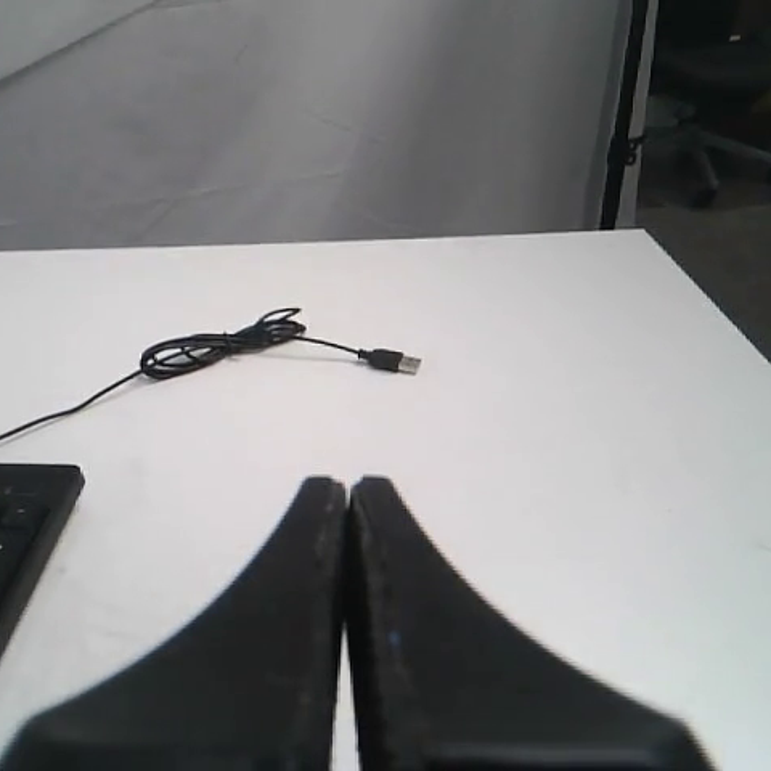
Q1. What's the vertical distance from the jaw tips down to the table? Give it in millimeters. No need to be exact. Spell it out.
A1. One hundred eighty-one millimetres

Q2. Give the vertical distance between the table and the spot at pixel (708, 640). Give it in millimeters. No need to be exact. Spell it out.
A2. Zero millimetres

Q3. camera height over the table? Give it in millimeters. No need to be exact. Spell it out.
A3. Two hundred seventy-one millimetres

